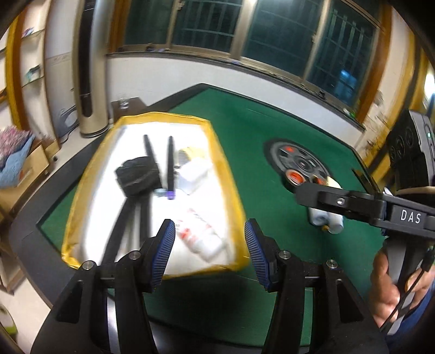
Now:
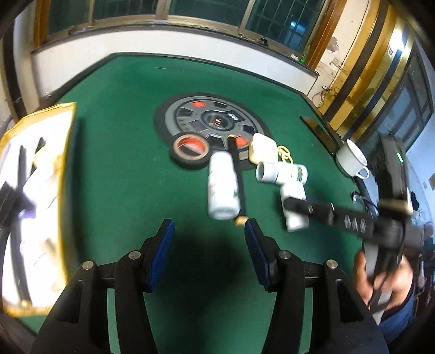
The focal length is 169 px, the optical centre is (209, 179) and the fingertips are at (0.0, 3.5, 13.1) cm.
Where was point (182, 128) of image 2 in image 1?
[284, 165]
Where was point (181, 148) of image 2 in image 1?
[291, 177]
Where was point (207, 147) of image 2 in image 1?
[304, 180]
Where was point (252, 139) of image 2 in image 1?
[326, 180]
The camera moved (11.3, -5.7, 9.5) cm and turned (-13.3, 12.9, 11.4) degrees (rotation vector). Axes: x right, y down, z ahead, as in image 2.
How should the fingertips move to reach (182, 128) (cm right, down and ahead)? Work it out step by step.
In image 1: (284, 165)
Lens distortion: too large to triangulate
Depth ≈ 25.7 cm
Right of the camera ≈ -4.3 cm
Down from the camera ≈ -8.1 cm
Offset = (right, down, depth) - fingertips = (-4.3, -8.1, 25.7) - (0.0, 3.5, 13.1) = (-4.3, -11.6, 12.6) cm
Would closing now pinch that exact spot? no
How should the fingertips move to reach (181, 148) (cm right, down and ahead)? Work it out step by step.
In image 1: (291, 177)
Lens distortion: too large to triangulate
Depth ≈ 21.3 cm
Right of the camera = (x - centre x) × depth / focal length = (181 - 209) × 21.3 / 169 = -3.5 cm
Down from the camera = (y - centre y) × depth / focal length = (148 - 179) × 21.3 / 169 = -3.9 cm
Offset = (right, down, depth) - fingertips = (-3.5, -3.9, 21.3) - (0.0, 3.5, 13.1) = (-3.5, -7.4, 8.2) cm
Would closing now pinch that exact spot? no
